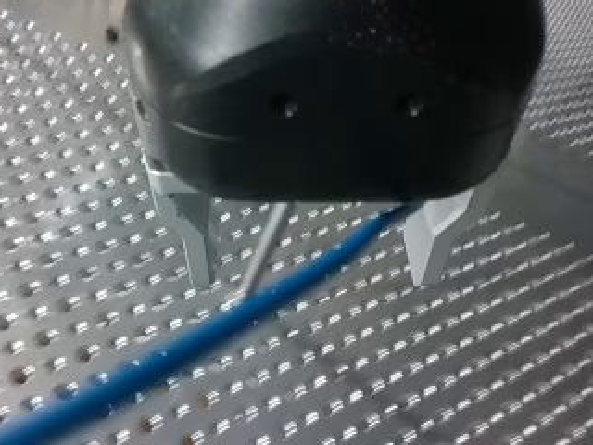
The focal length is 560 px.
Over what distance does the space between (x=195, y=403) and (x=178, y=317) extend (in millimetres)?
45

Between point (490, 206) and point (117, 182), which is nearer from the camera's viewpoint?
point (117, 182)

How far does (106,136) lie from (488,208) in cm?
27.4

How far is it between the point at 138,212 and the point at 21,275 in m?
0.07

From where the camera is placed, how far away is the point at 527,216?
1.425 ft

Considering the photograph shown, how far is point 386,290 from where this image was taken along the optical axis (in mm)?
340

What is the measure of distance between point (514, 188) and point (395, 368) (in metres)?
0.21

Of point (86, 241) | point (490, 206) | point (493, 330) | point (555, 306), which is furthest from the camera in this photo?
point (490, 206)

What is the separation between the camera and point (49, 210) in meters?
0.30

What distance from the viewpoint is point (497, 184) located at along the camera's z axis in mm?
448

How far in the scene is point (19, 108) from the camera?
338 mm

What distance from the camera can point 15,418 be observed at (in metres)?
0.23

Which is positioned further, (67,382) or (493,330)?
(493,330)

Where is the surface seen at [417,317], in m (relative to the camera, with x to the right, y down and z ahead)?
(0.071, 0.056, 0.335)

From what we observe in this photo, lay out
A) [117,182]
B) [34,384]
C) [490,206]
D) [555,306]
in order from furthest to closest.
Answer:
[490,206]
[555,306]
[117,182]
[34,384]

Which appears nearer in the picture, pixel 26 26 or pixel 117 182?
pixel 117 182

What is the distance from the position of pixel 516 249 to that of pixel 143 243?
257 mm

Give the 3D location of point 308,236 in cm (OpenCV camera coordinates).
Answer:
(0.7, 0.9, 34.8)

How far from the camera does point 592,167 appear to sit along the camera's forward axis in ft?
1.67

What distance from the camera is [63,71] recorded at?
1.231 ft

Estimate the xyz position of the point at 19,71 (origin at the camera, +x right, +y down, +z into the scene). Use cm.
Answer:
(-18.0, -9.8, 36.2)

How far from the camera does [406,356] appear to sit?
31.4cm

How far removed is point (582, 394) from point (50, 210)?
0.32 metres
